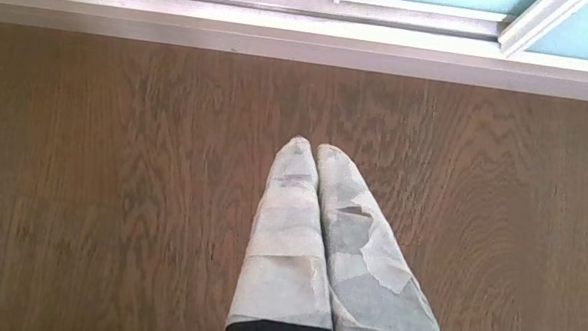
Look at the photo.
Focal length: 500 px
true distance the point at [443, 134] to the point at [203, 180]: 31.0 centimeters
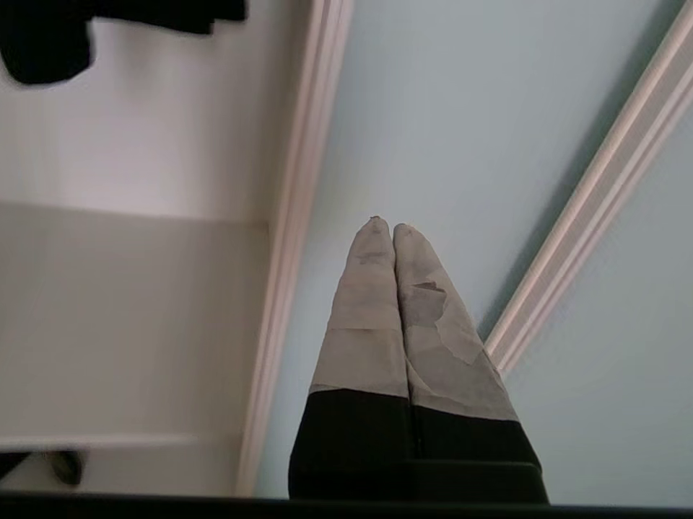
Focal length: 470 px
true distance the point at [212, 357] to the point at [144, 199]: 30.0 centimeters
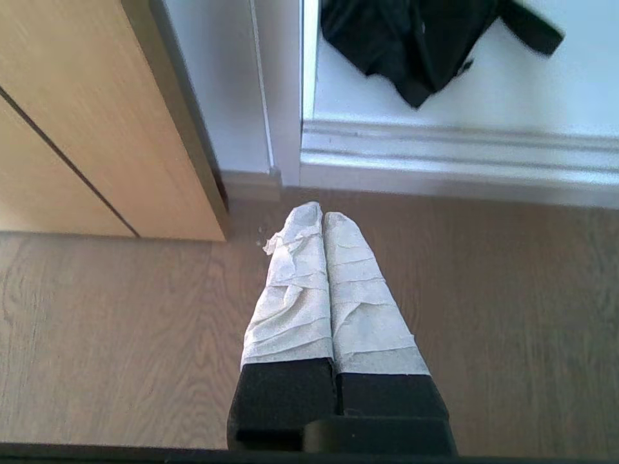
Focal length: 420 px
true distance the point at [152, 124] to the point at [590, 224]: 74.4 centimeters
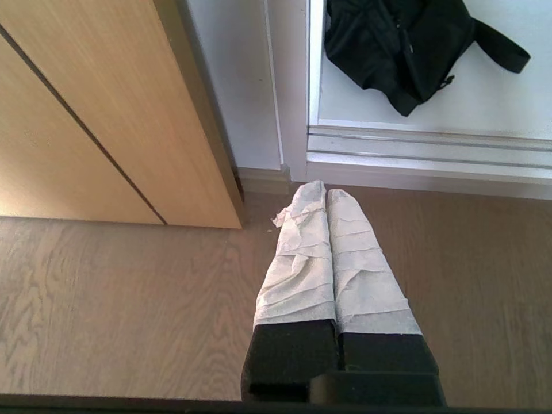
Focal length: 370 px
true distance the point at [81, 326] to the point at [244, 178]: 40.8 centimeters
